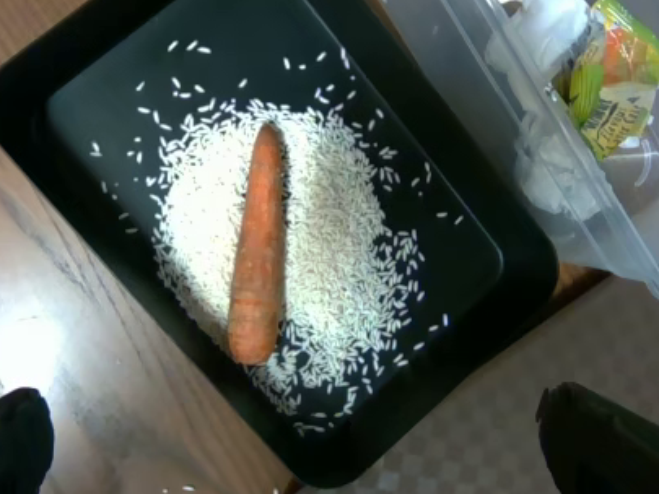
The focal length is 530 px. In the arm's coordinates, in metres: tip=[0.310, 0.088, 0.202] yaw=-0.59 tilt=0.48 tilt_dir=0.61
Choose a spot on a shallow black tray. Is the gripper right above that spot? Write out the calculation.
Shallow black tray: pixel (28, 82)
Where the gripper would land: (222, 283)
Error right in the image: about -0.098 m
Error up in the image: about 0.104 m
Image right, in the arm's axes = (cos(yaw), sin(yaw)) = (cos(-0.59), sin(-0.59)) = (0.831, -0.556)
Image up, in the arm's axes = (-sin(yaw), cos(yaw)) = (0.556, 0.831)
Move = error right * image right + error up * image up = -0.098 * (0.831, -0.556) + 0.104 * (0.556, 0.831) = (-0.024, 0.141) m
Goal = tip + move = (0.310, 0.088) + (-0.024, 0.141) = (0.286, 0.229) m
Distance to move = sqrt((-0.024)^2 + 0.141^2) = 0.143 m
Lined up (within 0.02 m)? 0.143 >= 0.02, so no
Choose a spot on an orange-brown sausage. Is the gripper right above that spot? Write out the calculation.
Orange-brown sausage: pixel (256, 244)
Where the gripper would land: (222, 283)
Error right in the image: about 0.017 m
Error up in the image: about 0.023 m
Image right, in the arm's axes = (cos(yaw), sin(yaw)) = (cos(-0.59), sin(-0.59)) = (0.831, -0.556)
Image up, in the arm's axes = (-sin(yaw), cos(yaw)) = (0.556, 0.831)
Move = error right * image right + error up * image up = 0.017 * (0.831, -0.556) + 0.023 * (0.556, 0.831) = (0.027, 0.010) m
Goal = tip + move = (0.310, 0.088) + (0.027, 0.010) = (0.337, 0.098) m
Distance to move = sqrt(0.027^2 + 0.010^2) = 0.029 m
Lined up (within 0.02 m)? 0.029 >= 0.02, so no
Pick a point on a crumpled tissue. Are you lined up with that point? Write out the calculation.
Crumpled tissue: pixel (549, 163)
Where the gripper would land: (222, 283)
Error right in the image: about 0.159 m
Error up in the image: about 0.065 m
Image right, in the arm's axes = (cos(yaw), sin(yaw)) = (cos(-0.59), sin(-0.59)) = (0.831, -0.556)
Image up, in the arm's axes = (-sin(yaw), cos(yaw)) = (0.556, 0.831)
Move = error right * image right + error up * image up = 0.159 * (0.831, -0.556) + 0.065 * (0.556, 0.831) = (0.168, -0.034) m
Goal = tip + move = (0.310, 0.088) + (0.168, -0.034) = (0.478, 0.054) m
Distance to move = sqrt(0.168^2 + (-0.034)^2) = 0.171 m
Lined up (within 0.02 m)? 0.171 >= 0.02, so no
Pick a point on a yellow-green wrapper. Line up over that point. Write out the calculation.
Yellow-green wrapper: pixel (617, 73)
Where the gripper would land: (222, 283)
Error right in the image: about 0.208 m
Error up in the image: about 0.116 m
Image right, in the arm's axes = (cos(yaw), sin(yaw)) = (cos(-0.59), sin(-0.59)) = (0.831, -0.556)
Image up, in the arm's axes = (-sin(yaw), cos(yaw)) = (0.556, 0.831)
Move = error right * image right + error up * image up = 0.208 * (0.831, -0.556) + 0.116 * (0.556, 0.831) = (0.237, -0.019) m
Goal = tip + move = (0.310, 0.088) + (0.237, -0.019) = (0.547, 0.069) m
Distance to move = sqrt(0.237^2 + (-0.019)^2) = 0.238 m
Lined up before the move (within 0.02 m)? 0.238 >= 0.02, so no
